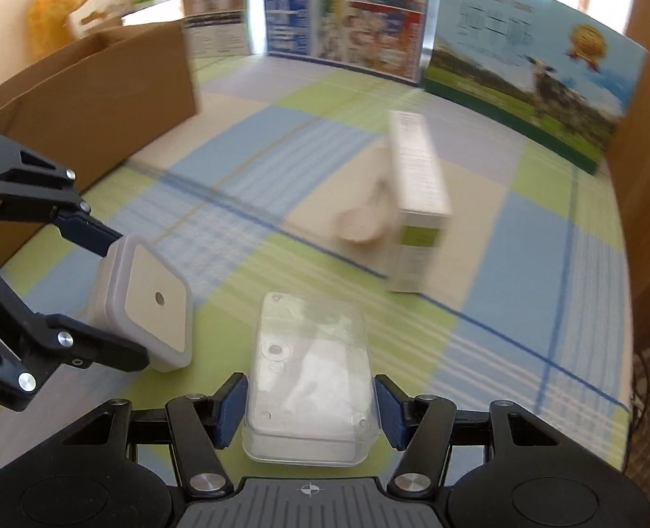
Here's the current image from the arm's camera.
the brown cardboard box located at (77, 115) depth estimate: 250 mm.
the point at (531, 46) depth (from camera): 310 mm.
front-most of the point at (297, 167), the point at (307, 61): The point at (297, 167).
